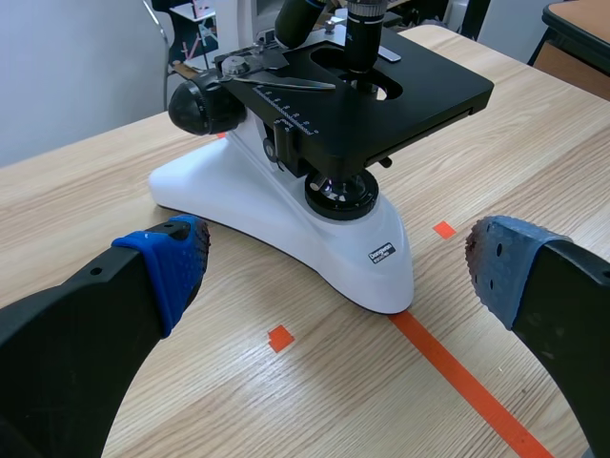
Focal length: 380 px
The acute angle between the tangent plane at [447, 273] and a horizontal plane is 0 deg.
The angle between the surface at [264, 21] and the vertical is 7 deg.
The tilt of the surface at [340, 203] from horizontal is 28 deg.
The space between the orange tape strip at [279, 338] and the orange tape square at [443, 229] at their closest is 19.6 cm.
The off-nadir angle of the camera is 40 deg.
